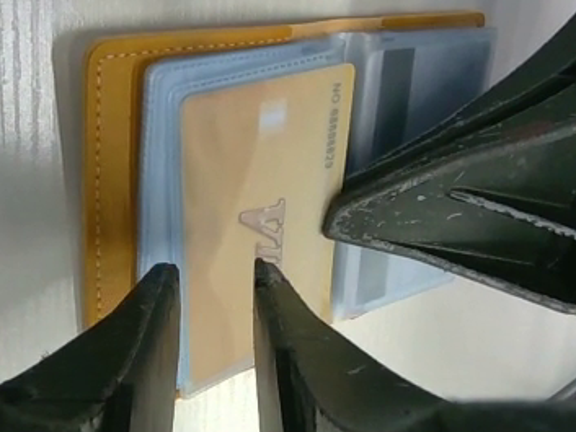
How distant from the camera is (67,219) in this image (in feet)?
0.466

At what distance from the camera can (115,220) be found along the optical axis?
0.148 m

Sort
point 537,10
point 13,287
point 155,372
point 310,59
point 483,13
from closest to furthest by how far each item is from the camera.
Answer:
point 155,372
point 13,287
point 310,59
point 483,13
point 537,10

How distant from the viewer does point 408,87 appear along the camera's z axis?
19.7 cm

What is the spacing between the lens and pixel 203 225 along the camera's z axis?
16.1 centimetres

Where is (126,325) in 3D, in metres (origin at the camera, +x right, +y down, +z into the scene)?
(-0.026, 0.017, 0.100)

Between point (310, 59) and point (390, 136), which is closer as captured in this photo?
point (310, 59)

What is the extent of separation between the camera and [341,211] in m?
0.189

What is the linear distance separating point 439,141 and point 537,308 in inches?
8.30

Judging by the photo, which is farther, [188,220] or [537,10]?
[537,10]

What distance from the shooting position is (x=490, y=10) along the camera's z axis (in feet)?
0.778

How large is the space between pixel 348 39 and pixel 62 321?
106 mm

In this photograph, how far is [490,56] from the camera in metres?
0.225

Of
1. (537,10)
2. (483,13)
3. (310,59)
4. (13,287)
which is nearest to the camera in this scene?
(13,287)

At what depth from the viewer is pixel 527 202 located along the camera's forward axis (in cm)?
19.2

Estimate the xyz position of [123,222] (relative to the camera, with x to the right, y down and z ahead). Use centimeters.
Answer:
(-4.0, 0.2, 15.0)

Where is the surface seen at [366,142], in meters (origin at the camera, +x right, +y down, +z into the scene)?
(0.023, -0.022, 0.193)

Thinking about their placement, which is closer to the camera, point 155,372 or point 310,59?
point 155,372

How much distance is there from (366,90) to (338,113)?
12mm

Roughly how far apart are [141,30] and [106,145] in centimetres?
2.7

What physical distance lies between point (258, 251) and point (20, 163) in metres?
0.071

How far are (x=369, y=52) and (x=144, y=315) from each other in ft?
0.354

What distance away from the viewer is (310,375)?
0.083 metres
